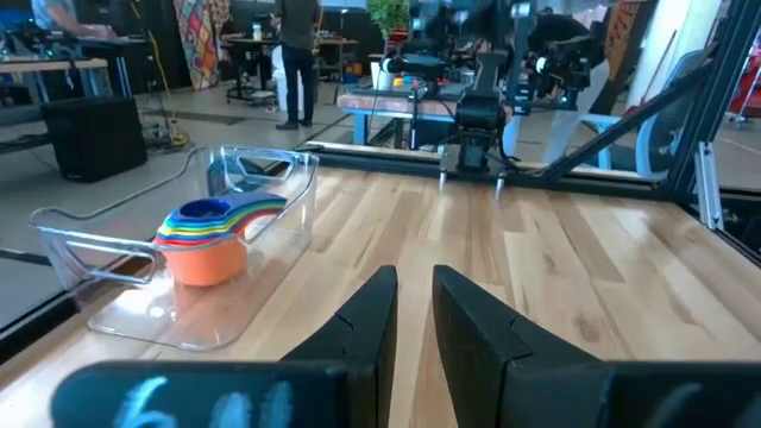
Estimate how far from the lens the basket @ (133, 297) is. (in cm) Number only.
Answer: 38.2
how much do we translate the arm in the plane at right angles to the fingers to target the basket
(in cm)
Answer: left by 26.1 and down by 15.0
